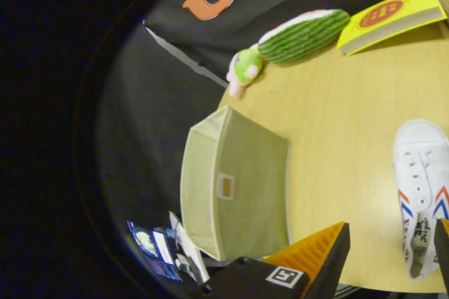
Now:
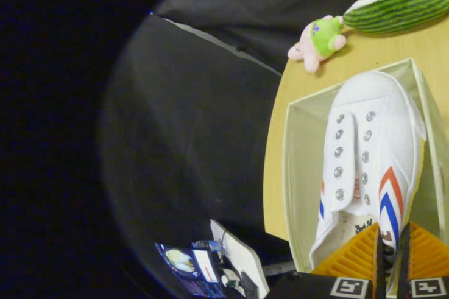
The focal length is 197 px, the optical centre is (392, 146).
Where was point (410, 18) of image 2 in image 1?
[296, 50]
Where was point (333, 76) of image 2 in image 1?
[248, 100]
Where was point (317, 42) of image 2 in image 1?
[237, 71]
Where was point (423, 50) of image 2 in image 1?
[301, 79]
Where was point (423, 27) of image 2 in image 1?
[315, 55]
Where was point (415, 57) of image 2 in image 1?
[293, 87]
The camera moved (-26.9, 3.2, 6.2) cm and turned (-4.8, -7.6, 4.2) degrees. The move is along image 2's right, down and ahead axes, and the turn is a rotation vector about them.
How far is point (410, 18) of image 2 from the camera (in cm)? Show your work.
Match in image 1: (296, 50)
Lens distortion: too large to triangulate
Estimated depth ≈ 36.6 cm
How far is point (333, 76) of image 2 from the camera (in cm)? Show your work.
Match in image 1: (248, 100)
Lens distortion: too large to triangulate
Estimated depth ≈ 48.6 cm
